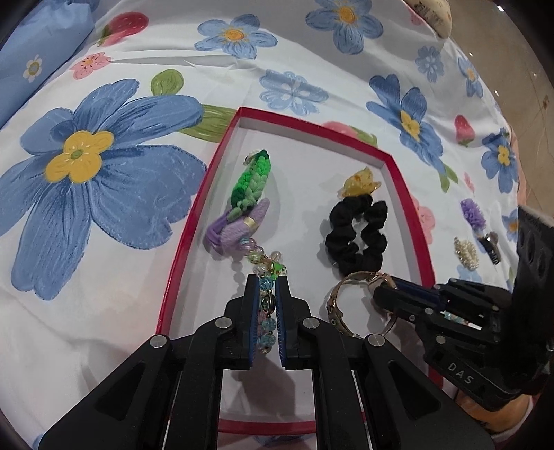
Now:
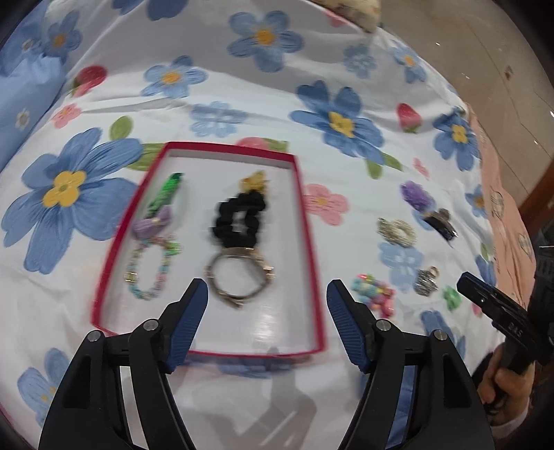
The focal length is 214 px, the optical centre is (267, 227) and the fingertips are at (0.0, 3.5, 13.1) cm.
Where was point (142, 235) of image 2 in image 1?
[230, 248]
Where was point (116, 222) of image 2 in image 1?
[169, 217]
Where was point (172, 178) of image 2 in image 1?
[264, 158]
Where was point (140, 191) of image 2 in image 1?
[211, 170]
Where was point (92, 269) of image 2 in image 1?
[128, 300]
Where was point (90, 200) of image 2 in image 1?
[121, 176]
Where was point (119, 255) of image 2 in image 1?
[183, 275]
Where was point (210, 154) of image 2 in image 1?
[296, 134]
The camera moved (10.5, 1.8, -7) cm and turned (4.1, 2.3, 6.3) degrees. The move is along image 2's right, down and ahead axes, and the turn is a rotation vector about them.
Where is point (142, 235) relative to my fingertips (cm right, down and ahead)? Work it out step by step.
Same point in image 1: (230, 248)
Lens distortion: too large to triangulate
Estimated depth: about 21.2 cm
Right of the camera: about -14.0 cm
Down from the camera: about 0.9 cm
From the fingertips = (right, down, depth) - fingertips = (-14.0, 0.9, 21.2) - (0.0, 3.5, 13.1) = (-14.0, -2.6, 8.1) cm
Between the fingers? no
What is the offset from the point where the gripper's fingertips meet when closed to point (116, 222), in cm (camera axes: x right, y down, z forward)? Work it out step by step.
Same point in image 1: (169, 217)
Lens distortion: too large to triangulate
Estimated depth: about 21.4 cm
Right of the camera: about -18.4 cm
Down from the camera: about -0.6 cm
From the fingertips = (right, down, depth) - fingertips = (-18.4, -0.6, 21.4) - (0.0, 3.5, 13.1) = (-18.4, -4.1, 8.3) cm
Between the fingers? no
